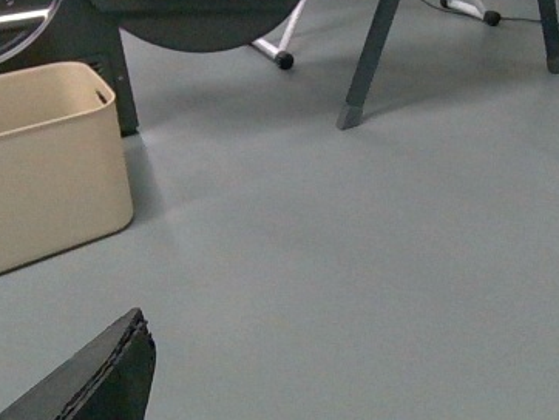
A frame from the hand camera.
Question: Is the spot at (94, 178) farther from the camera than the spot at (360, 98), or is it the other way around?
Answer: The spot at (360, 98), by depth.

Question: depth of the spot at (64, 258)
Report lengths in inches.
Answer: Looks like 40.8 inches.

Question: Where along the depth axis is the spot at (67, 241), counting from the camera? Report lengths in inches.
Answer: Estimated at 41.6 inches.

